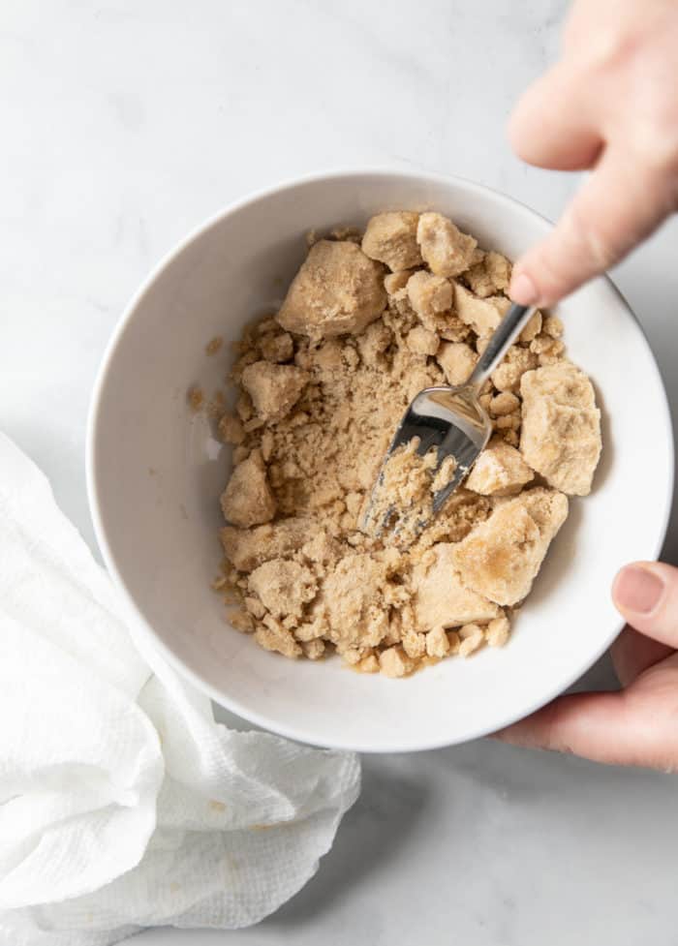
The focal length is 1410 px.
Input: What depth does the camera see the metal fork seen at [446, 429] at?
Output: 25.6 cm
